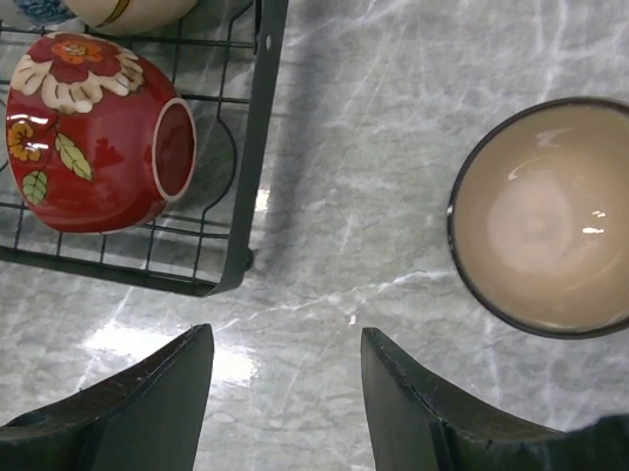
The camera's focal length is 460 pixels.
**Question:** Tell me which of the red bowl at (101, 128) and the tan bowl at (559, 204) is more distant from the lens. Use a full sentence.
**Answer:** Comparing the tan bowl at (559, 204) and the red bowl at (101, 128), the more distant object is the tan bowl.

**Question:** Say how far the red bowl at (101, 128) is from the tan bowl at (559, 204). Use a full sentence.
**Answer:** The distance separating the red bowl at (101, 128) and the tan bowl at (559, 204) is roughly 0.275 m.

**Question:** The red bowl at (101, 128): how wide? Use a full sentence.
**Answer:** The width of the red bowl at (101, 128) is 0.101 m.

